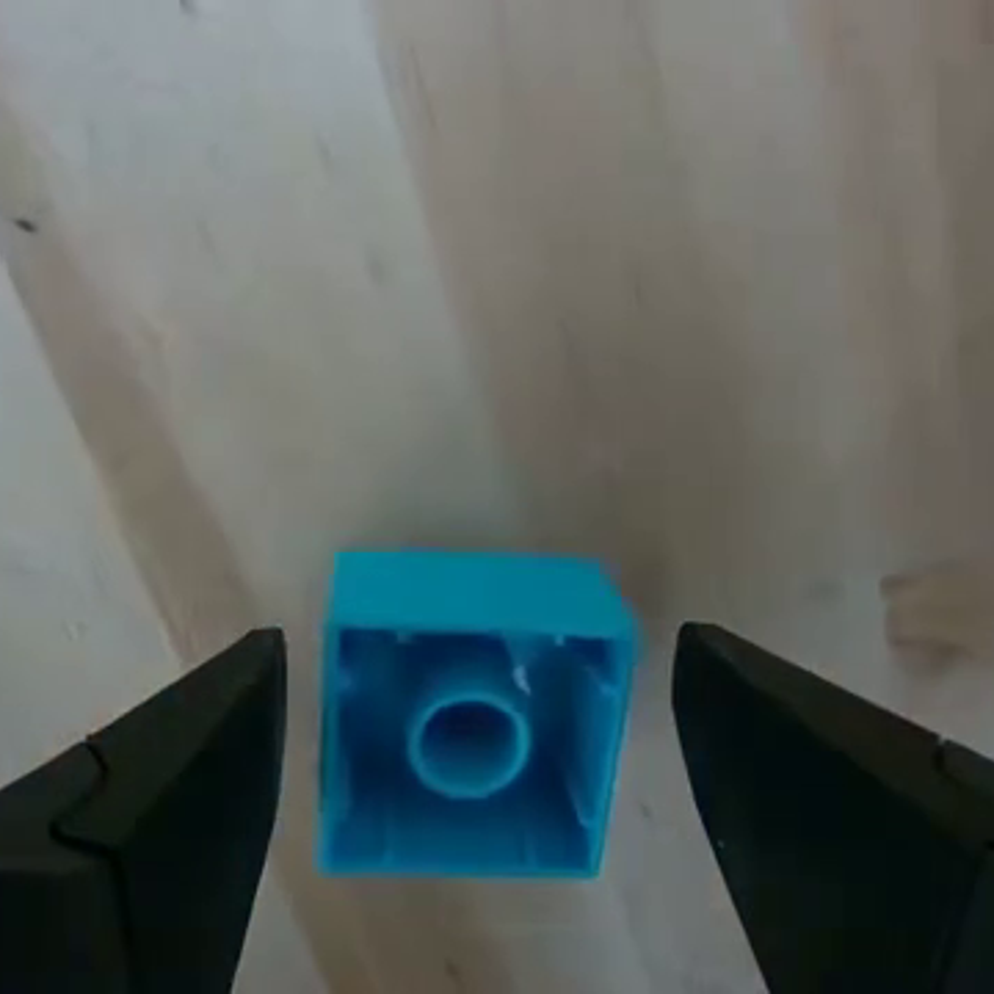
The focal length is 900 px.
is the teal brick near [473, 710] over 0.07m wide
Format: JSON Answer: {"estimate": false}
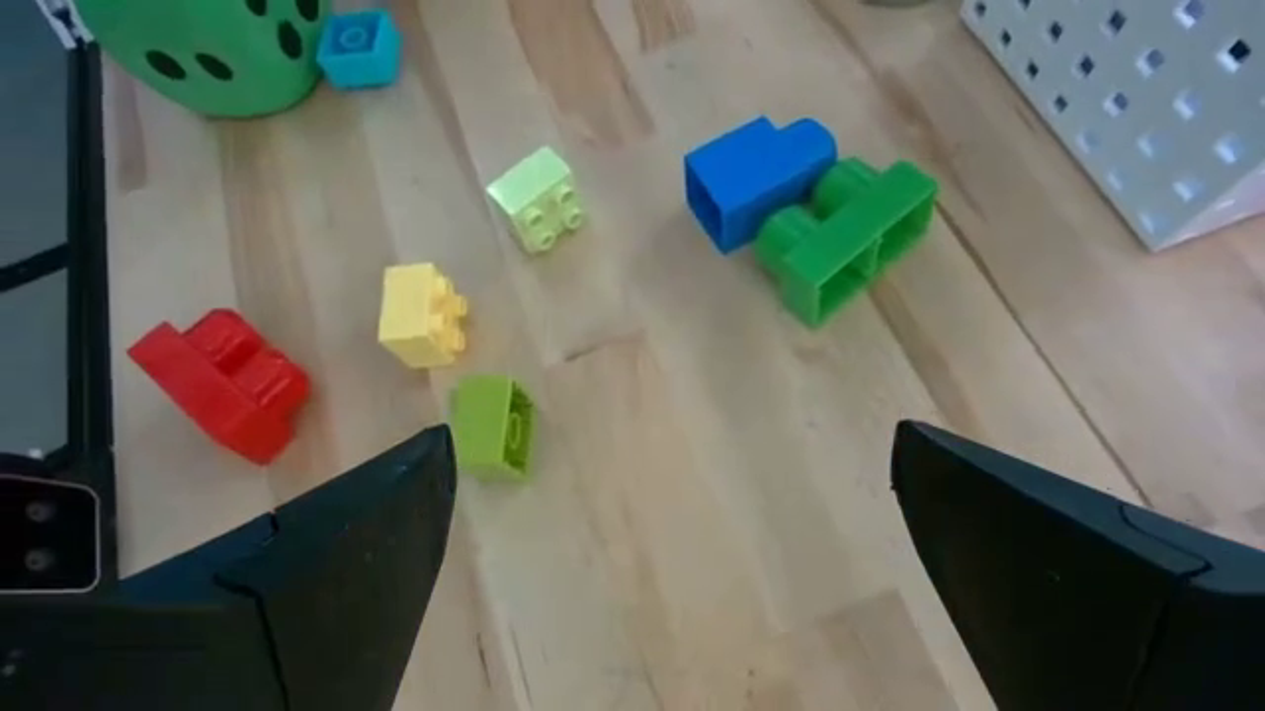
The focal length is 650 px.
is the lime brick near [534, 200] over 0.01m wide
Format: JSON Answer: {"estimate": true}
